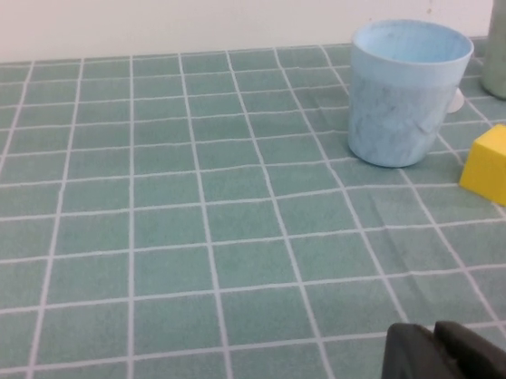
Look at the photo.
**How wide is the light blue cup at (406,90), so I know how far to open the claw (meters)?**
0.071

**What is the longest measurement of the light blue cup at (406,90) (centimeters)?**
10.6

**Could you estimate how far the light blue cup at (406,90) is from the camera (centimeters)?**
35.7

